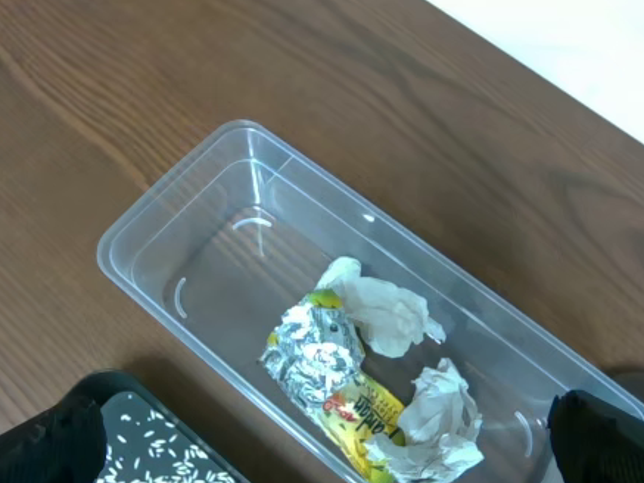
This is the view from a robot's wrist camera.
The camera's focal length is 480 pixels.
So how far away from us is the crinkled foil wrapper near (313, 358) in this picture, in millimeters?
315

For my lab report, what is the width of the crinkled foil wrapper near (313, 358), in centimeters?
7

